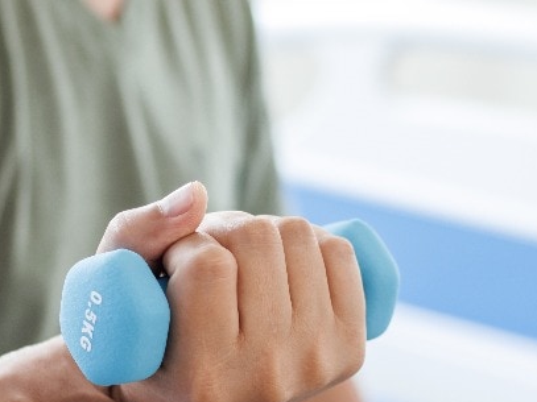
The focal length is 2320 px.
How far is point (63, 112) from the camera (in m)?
1.333
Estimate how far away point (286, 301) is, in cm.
102.4
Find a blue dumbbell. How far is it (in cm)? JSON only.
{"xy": [140, 306], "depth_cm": 97.7}
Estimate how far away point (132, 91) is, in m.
1.380
